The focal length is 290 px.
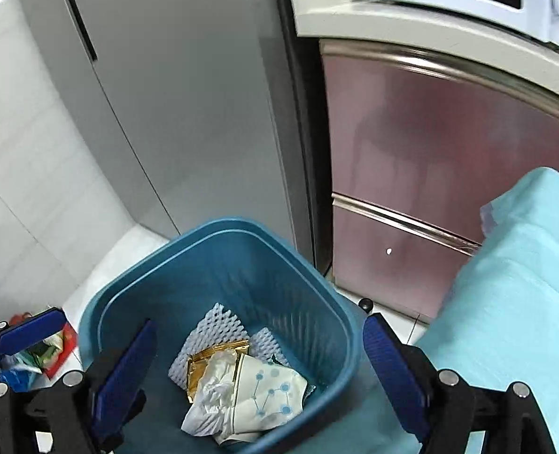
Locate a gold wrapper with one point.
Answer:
(205, 360)

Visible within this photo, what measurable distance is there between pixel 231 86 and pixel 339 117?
19.3 cm

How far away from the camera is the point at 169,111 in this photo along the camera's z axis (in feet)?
1.913

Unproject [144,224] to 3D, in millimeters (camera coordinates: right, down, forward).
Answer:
(-659, -18, 1305)

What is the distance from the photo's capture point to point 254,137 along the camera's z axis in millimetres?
522

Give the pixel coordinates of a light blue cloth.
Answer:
[529, 294]

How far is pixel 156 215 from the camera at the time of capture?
1118mm

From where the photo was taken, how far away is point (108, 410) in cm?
5.8

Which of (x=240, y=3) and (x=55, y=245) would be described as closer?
(x=240, y=3)

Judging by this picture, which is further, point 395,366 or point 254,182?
point 254,182

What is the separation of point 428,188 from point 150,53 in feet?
1.939

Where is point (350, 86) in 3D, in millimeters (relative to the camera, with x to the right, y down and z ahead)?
(113, -220, 401)

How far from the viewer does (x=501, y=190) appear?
1.170ft

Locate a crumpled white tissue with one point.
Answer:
(209, 393)

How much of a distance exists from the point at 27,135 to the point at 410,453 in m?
1.326

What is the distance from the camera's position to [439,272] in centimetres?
56.8

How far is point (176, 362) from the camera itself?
340 millimetres

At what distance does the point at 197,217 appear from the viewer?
0.905 metres

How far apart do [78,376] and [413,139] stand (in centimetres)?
47.4

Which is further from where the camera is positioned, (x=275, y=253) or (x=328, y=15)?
(x=328, y=15)
